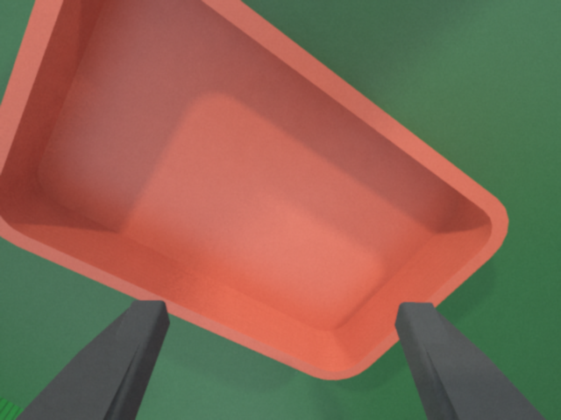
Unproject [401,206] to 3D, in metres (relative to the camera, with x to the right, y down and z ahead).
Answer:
(0.064, -0.002, 0.182)

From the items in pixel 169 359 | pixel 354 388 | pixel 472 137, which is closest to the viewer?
pixel 472 137

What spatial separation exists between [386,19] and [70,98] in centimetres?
14.0

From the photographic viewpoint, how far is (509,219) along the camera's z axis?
19.2 cm

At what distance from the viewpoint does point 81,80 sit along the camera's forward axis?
148 mm

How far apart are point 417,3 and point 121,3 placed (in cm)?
12.0

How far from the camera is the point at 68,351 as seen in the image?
0.223 meters

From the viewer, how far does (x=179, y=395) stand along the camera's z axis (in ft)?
0.810

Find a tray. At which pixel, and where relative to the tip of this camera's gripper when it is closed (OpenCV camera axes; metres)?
(230, 179), offset (-0.026, -0.047, 0.066)

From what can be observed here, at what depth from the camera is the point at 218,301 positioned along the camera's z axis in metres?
0.186

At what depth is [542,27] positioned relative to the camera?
14.9cm

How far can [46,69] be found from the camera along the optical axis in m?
0.123

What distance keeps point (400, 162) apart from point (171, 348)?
0.598 ft

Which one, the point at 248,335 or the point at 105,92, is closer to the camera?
the point at 105,92

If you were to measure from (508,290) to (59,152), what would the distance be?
263 millimetres

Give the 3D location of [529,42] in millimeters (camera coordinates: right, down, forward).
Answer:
(109, -74, 152)

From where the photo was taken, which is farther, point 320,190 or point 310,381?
point 310,381

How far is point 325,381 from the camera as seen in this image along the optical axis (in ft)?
0.811
